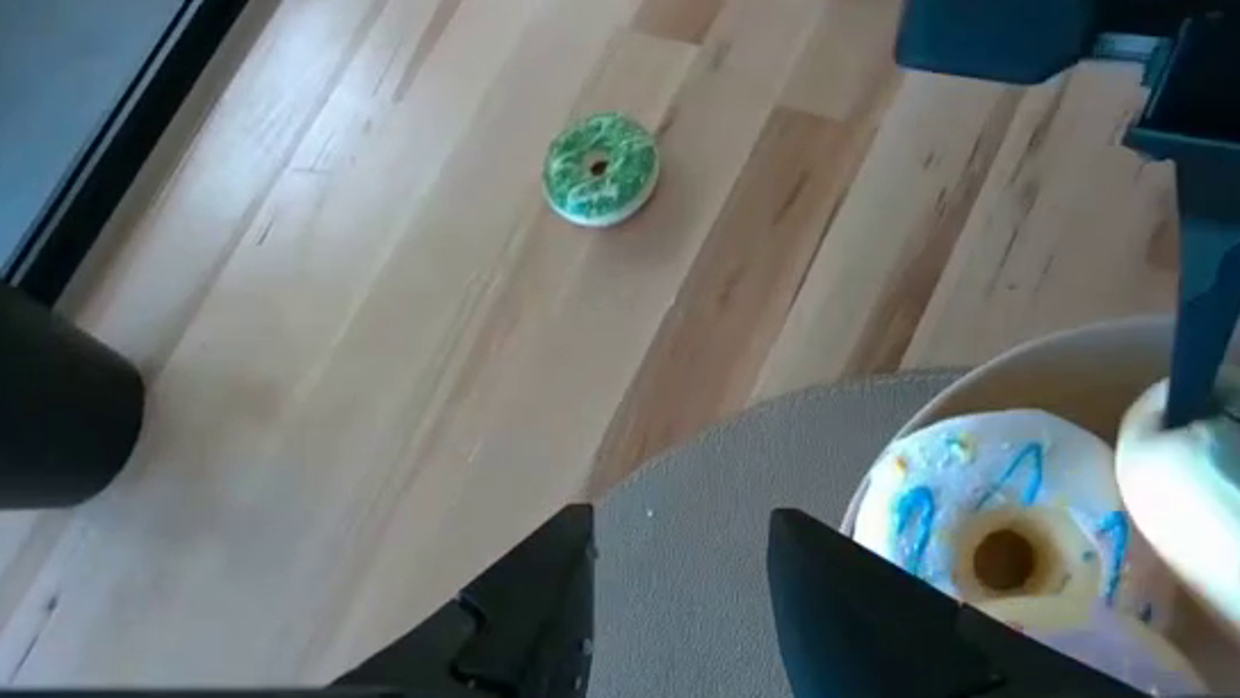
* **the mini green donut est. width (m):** 0.046
